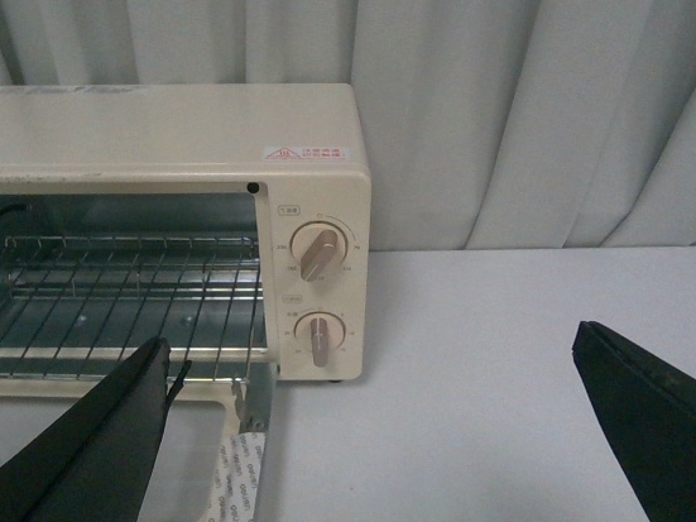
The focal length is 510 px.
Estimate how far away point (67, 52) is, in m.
0.449
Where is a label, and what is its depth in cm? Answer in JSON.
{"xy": [276, 152], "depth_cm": 32.4}
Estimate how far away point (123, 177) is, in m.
0.300
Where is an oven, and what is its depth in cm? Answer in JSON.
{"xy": [87, 221], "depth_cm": 51.3}
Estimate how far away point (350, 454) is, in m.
0.368
